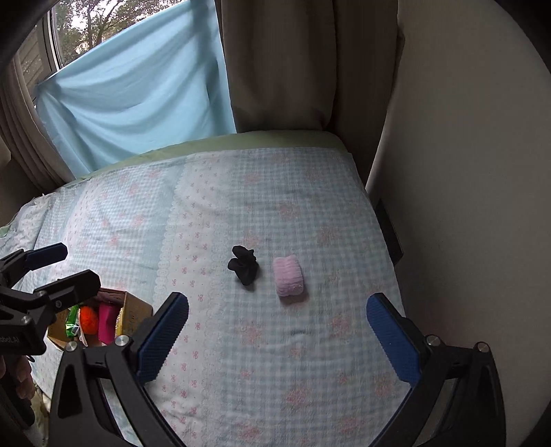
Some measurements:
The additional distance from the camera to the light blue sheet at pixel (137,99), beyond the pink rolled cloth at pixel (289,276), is 31.0 cm.
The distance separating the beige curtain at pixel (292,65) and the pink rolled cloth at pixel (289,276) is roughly 61.0 cm.
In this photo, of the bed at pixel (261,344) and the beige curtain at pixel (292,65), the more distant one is the beige curtain.
